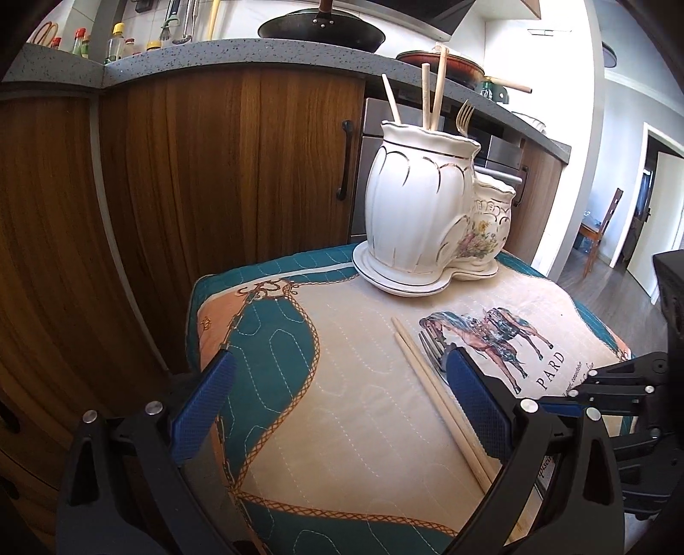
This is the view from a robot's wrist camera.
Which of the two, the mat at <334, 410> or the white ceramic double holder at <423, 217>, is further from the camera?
white ceramic double holder
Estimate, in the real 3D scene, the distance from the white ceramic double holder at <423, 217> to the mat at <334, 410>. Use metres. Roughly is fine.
0.15
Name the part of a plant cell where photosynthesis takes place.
The chloroplast
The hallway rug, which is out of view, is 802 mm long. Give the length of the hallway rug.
The hallway rug is 802 mm long.
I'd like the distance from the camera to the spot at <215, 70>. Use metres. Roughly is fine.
0.27
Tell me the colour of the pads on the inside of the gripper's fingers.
The finger pads are blue.
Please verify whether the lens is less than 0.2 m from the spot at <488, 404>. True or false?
True.
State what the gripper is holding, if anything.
The gripper's jaws are open and it isn't holding anything.
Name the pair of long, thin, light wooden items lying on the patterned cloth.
A pair of chopsticks
